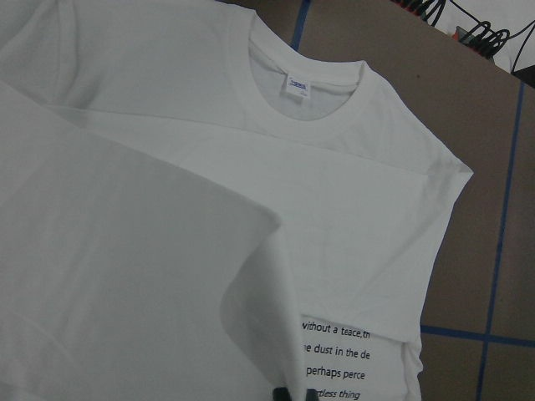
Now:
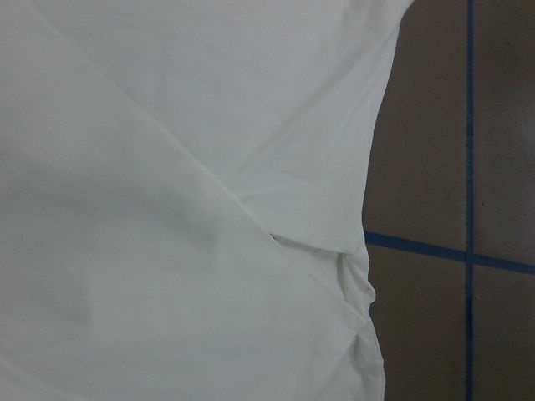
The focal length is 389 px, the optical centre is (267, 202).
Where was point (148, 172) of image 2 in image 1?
[313, 304]
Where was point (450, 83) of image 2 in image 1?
[487, 217]
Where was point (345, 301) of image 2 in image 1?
[405, 369]
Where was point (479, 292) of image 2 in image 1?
[490, 361]
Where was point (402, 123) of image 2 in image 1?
[451, 252]
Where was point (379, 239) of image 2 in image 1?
[428, 330]
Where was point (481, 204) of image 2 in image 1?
[500, 300]
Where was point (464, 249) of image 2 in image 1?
[484, 332]
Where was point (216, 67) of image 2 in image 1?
[347, 239]
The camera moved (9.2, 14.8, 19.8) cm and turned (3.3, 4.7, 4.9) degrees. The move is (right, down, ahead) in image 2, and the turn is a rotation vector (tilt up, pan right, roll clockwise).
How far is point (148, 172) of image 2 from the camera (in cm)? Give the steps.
Match in image 1: (313, 304)
Lens distortion: small
Corrected for the turn = (313, 304) rotated by (-3.3, -4.7, -4.9) degrees = (291, 324)
Shift in y = 324 - 172 = 152 px
Pixels from centre = 324 - 202 = 122 px
Depth = (focal length · move down - pixels from centre · move ahead) / shift = (389 · 14.8 - 122 · 19.8) / 152 = (5757.2 - 2415.6) / 152 = 3341.6 / 152 = 22.0 cm
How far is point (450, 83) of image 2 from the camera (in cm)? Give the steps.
Match in image 1: (487, 217)
Lens distortion: small
Corrected for the turn = (487, 217) rotated by (-3.3, -4.7, -4.9) degrees = (449, 222)
Shift in y = 222 - 83 = 139 px
Pixels from centre = 222 - 202 = 20 px
Depth = (focal length · move down - pixels from centre · move ahead) / shift = (389 · 14.8 - 20 · 19.8) / 139 = (5757.2 - 396) / 139 = 5361.2 / 139 = 38.6 cm
